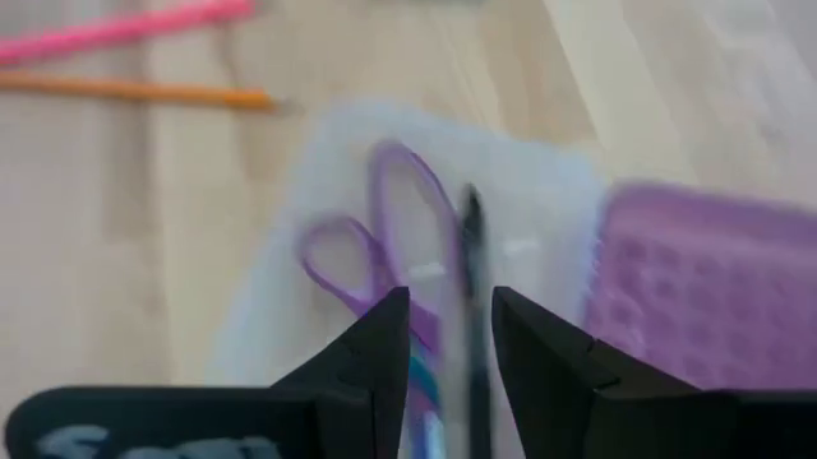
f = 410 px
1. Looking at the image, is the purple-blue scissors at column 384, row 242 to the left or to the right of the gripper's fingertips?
Left.
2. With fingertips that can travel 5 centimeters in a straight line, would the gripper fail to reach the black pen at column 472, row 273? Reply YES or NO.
YES.
